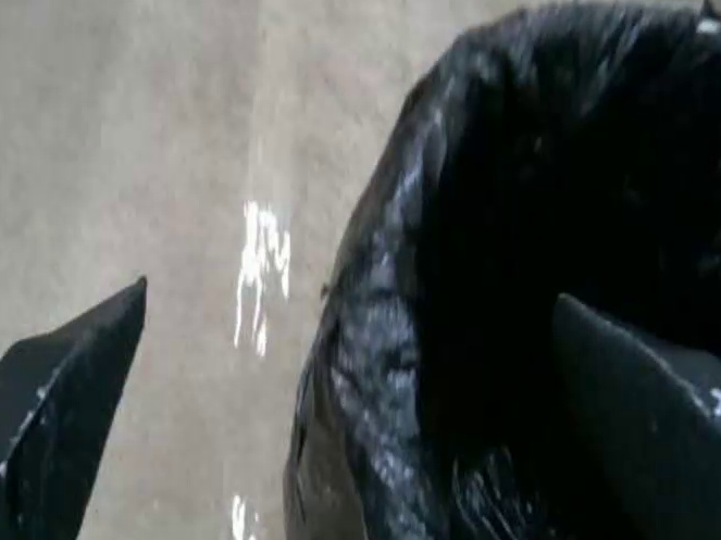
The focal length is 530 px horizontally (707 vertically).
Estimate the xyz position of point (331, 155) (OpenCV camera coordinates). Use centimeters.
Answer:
(-2.9, -8.4, 53.0)

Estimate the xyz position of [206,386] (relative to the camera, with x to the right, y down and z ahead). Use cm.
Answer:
(-11.8, 6.7, 39.6)

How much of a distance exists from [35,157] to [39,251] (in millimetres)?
76

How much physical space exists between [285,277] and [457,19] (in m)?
0.369

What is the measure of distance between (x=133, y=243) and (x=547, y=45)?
0.356 m

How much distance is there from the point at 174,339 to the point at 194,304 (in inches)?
1.12

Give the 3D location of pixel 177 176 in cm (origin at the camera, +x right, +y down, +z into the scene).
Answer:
(-16.6, -6.4, 47.3)

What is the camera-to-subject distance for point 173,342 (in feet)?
1.326

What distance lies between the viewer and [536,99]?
0.185 meters

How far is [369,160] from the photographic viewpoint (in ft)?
1.776

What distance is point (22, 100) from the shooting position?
0.464 m

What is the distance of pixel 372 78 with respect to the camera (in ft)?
1.944

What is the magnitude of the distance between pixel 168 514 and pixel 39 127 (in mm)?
293

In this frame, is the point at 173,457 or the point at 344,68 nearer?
the point at 173,457

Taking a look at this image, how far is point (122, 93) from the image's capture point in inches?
19.61

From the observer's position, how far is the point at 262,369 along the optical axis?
0.415 metres

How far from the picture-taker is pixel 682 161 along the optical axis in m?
0.197

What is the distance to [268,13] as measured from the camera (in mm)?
597

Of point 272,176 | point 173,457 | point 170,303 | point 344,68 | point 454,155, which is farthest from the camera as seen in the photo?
point 344,68

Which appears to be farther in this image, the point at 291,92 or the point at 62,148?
the point at 291,92

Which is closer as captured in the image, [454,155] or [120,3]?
[454,155]

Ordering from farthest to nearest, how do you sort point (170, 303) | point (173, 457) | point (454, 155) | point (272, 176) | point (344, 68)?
1. point (344, 68)
2. point (272, 176)
3. point (170, 303)
4. point (173, 457)
5. point (454, 155)

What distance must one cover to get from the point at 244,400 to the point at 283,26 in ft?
1.112
